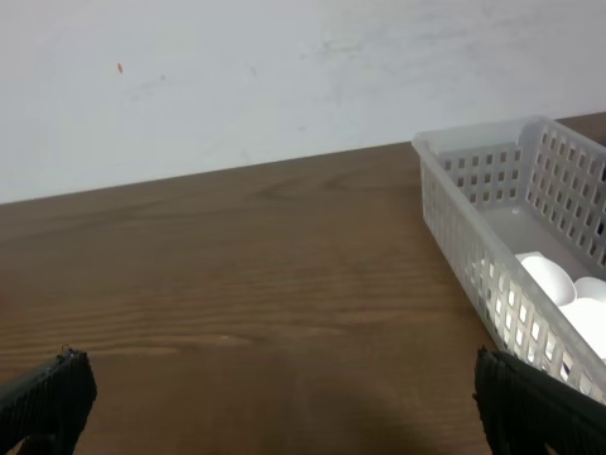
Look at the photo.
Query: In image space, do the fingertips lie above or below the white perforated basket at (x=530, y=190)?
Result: below
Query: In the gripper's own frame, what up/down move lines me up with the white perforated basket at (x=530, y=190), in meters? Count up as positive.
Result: -0.071
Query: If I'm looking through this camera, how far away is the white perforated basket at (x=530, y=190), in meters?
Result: 0.402
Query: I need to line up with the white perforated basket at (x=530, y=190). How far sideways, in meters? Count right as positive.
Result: +0.248
